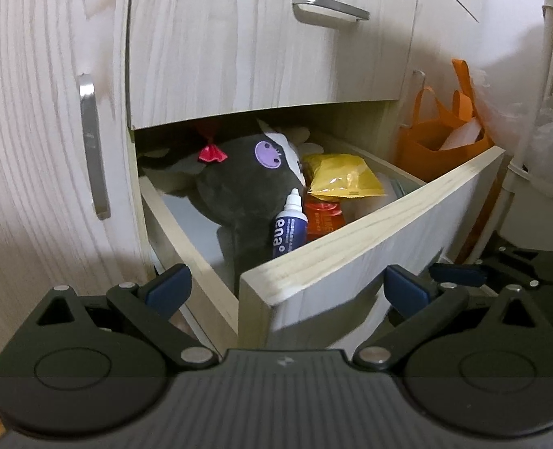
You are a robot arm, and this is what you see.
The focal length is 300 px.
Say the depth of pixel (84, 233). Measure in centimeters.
Around 20.6 centimeters.
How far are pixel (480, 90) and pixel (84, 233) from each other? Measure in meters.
About 0.585 meters apart.
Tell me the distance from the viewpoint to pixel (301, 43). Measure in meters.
Maybe 0.229 meters.
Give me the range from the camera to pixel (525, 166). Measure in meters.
0.300 meters.
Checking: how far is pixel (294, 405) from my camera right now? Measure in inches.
1.9 inches from the camera.
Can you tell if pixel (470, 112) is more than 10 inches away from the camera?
yes
